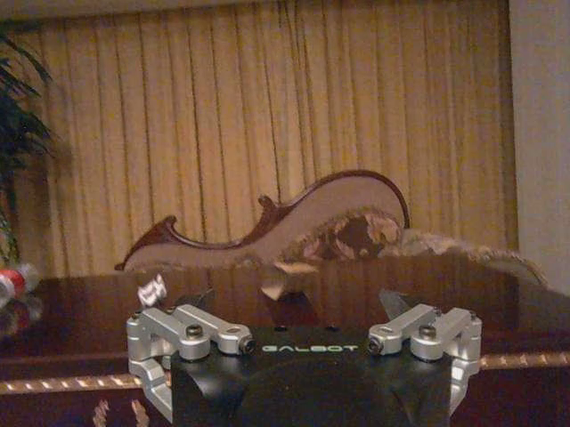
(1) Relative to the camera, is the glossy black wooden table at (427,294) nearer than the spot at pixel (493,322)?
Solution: No
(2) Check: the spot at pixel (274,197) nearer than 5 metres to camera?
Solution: Yes
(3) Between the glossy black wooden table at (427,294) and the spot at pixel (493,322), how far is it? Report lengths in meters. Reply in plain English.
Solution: It's about 0.12 metres.
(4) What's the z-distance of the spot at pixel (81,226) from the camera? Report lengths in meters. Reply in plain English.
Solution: Roughly 2.56 metres.
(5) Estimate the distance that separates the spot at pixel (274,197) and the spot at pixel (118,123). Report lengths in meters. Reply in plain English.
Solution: approx 1.26 metres
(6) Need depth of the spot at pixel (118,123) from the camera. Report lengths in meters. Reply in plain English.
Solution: It's about 2.51 metres away.
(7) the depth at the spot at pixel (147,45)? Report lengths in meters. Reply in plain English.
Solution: 2.47 metres, roughly.
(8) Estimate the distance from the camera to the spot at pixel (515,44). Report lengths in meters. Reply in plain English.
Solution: Roughly 2.02 metres from the viewpoint.
